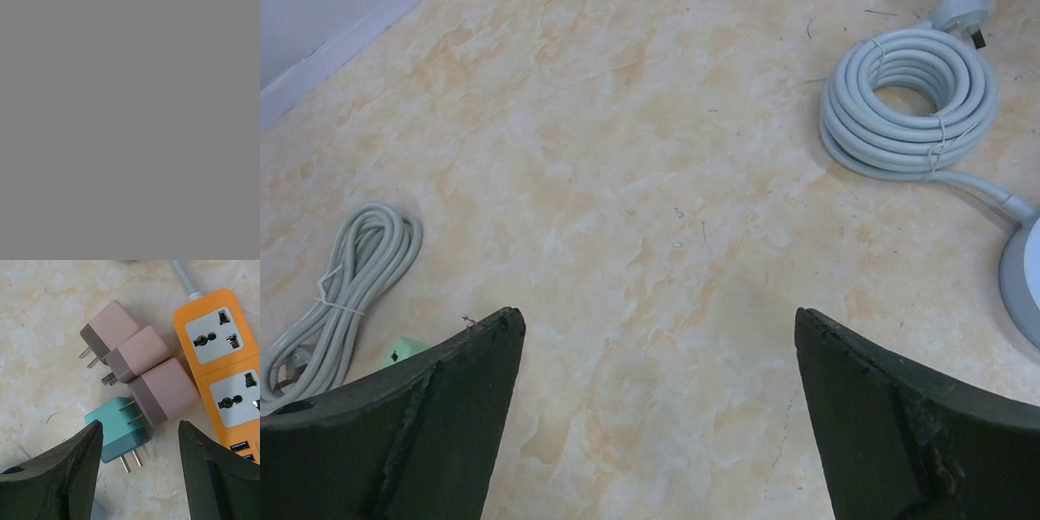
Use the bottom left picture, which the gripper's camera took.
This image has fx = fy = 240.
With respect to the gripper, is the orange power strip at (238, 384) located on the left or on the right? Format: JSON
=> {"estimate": "right"}
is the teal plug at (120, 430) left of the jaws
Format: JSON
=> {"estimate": true}
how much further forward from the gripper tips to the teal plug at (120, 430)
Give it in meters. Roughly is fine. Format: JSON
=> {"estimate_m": 0.02}
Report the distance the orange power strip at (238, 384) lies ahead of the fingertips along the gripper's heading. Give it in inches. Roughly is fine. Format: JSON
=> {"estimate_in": 1}
